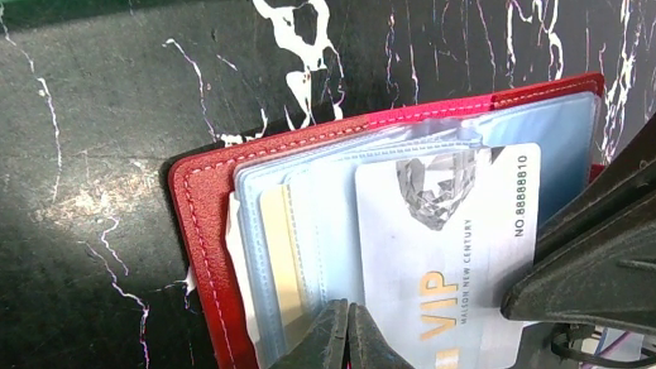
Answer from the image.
What's the distance between the gripper's fingertips and the pale credit card at (446, 221), in centimeters?
Answer:
I'd put it at 4.1 cm.
Determine the left-right offset of the card holder at (200, 180) from the fingertips. Use centimeters.
Answer:
Estimate: 3.4 cm to the left.
How much does the wrist need to advance for the fingertips to be even with the card holder at (200, 180), in centimeters?
Answer:
0.6 cm or so.
